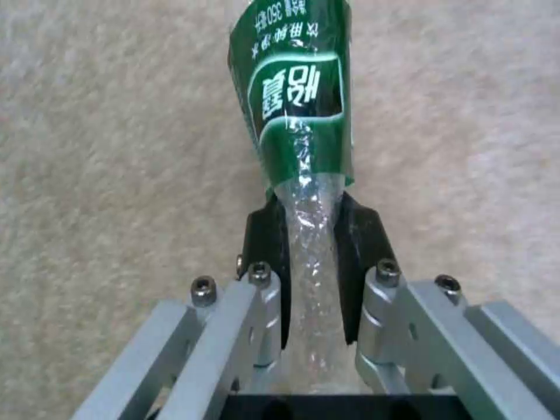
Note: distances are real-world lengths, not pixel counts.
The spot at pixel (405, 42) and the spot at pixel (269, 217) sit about 7 inches from each other.
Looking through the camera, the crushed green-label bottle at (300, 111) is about 4 inches away.
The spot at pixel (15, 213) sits 6 inches from the camera.
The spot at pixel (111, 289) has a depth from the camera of 6 inches.
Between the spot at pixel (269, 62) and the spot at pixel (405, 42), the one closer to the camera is the spot at pixel (269, 62).
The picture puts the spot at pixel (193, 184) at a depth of 6 inches.
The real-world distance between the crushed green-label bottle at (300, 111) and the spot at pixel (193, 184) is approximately 3 inches.
